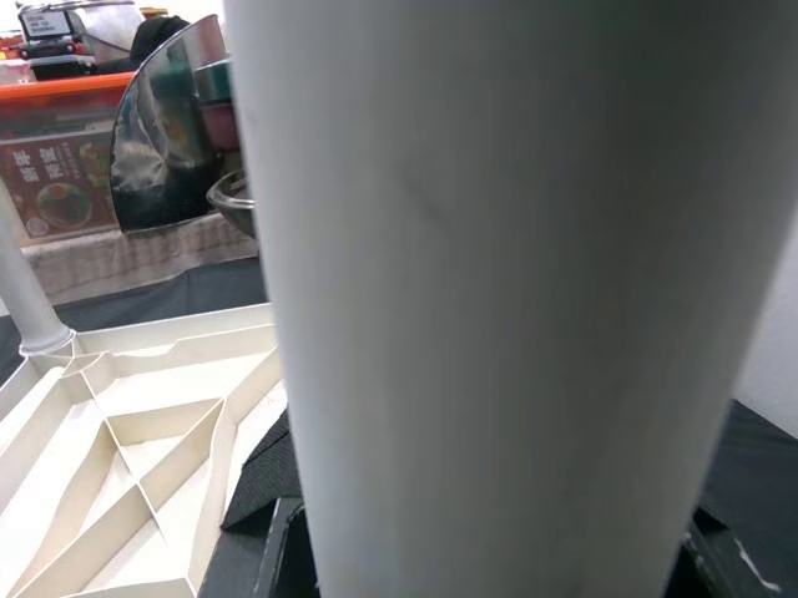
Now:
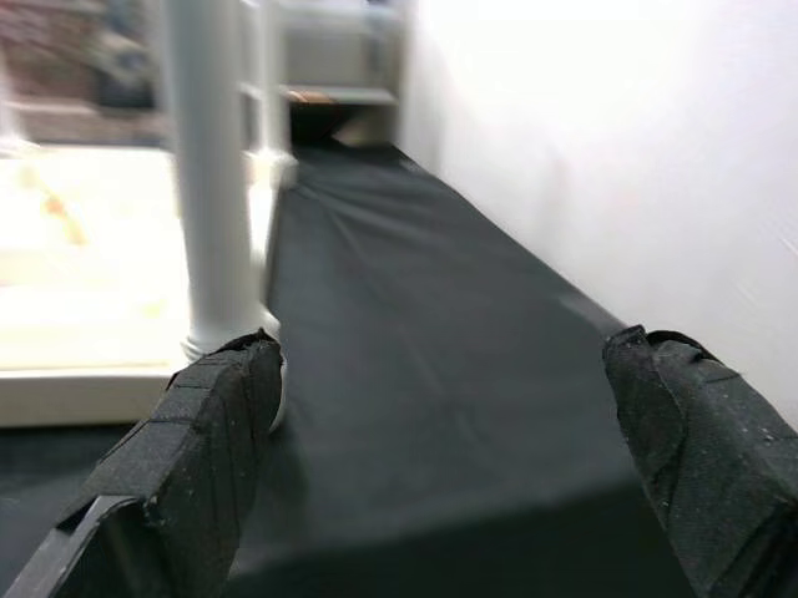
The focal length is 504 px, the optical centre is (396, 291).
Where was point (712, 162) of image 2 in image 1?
out of view
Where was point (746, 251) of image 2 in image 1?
out of view
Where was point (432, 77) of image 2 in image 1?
hidden
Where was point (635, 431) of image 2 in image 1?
on the gripper
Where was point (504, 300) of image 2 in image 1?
[744, 524]
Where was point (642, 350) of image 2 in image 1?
on the gripper
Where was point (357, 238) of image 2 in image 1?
hidden
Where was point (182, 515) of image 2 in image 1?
on the gripper
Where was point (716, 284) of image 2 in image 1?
out of view
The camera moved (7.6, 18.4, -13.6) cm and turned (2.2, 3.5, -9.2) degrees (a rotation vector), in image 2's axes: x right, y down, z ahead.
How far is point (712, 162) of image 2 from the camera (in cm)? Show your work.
Same point in image 1: out of view, so can't triangulate
Depth ≈ 39.3 cm
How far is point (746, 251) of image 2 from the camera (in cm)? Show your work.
Same point in image 1: out of view, so can't triangulate
Depth ≈ 37.6 cm
